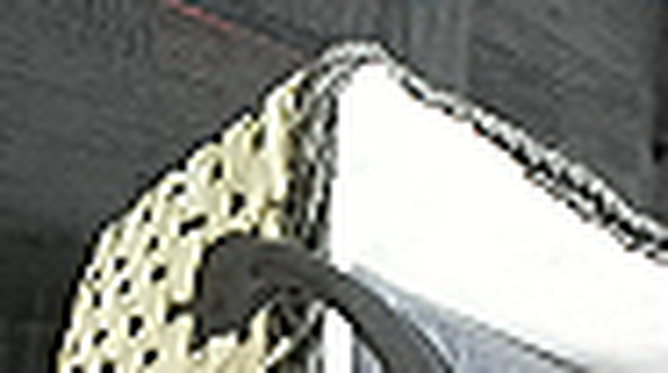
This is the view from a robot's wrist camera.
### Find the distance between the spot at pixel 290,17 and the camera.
~1043 millimeters

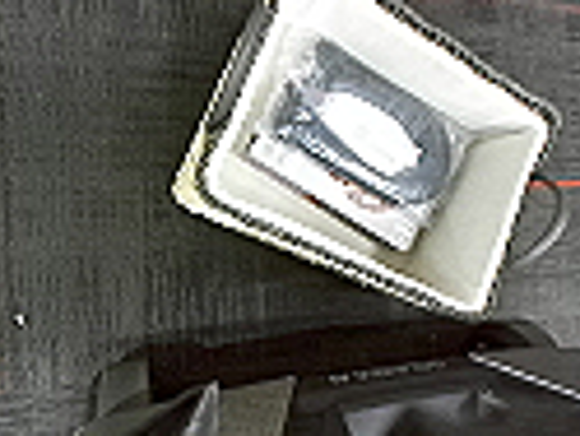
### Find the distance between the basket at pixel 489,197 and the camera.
~559 millimeters

